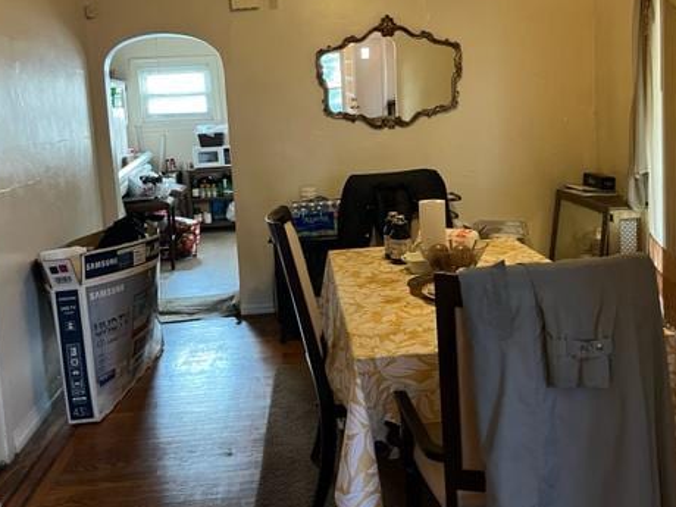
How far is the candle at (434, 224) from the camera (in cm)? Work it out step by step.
Edge pixels: (429, 199), (428, 249)
Real size ≈ 18.7 cm
Size in pixels = √((429 − 428)² + (249 − 199)²) = 50 px
Focal length ≈ 620 px
Distance from the camera = focal length × real size ÷ size in pixels = 620 × 18.7 ÷ 50 = 231.9 cm
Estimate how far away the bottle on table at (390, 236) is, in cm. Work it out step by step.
Edge pixels: (393, 211), (389, 259)
Real size ≈ 20.6 cm
Size in pixels = √((393 − 389)² + (259 − 211)²) = 48 px
Distance from the camera = focal length × real size ÷ size in pixels = 620 × 20.6 ÷ 48 = 266.1 cm
